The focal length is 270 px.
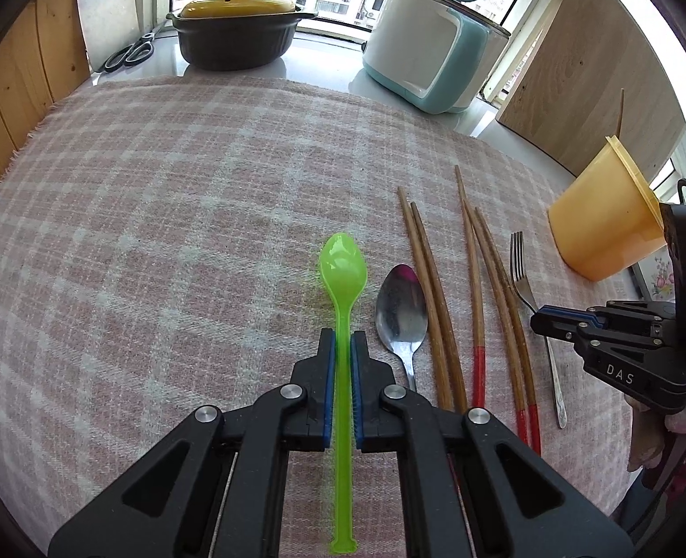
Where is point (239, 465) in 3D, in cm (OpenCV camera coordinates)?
(-2.4, 4.4, 4.9)

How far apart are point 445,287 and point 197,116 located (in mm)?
247

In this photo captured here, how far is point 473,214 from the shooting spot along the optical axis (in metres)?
0.213

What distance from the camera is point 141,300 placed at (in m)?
0.121

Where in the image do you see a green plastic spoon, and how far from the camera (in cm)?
[342, 272], 13.3 cm

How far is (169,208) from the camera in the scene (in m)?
0.147

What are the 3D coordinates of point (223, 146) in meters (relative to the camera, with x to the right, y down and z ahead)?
(-0.092, -0.100, 0.177)

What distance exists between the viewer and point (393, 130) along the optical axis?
236mm

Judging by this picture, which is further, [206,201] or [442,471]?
[206,201]

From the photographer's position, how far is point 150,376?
0.108 m

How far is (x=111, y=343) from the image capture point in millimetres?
107

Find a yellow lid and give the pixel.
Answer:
[238, 5]

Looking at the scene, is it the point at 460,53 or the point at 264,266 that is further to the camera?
the point at 460,53

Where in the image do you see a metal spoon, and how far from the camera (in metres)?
(401, 299), 0.151 metres

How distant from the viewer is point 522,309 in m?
0.188

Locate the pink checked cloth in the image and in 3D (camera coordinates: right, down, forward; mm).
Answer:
(184, 188), at (-107, -60, 155)

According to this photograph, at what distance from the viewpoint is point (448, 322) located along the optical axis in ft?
0.521

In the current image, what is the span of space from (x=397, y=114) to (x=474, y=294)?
20.4cm

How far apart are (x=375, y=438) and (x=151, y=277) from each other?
140mm

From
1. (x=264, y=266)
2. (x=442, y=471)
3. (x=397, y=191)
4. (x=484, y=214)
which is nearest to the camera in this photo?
(x=442, y=471)

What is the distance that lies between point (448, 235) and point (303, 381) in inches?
6.28

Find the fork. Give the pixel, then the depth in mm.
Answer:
[519,272], 197 mm
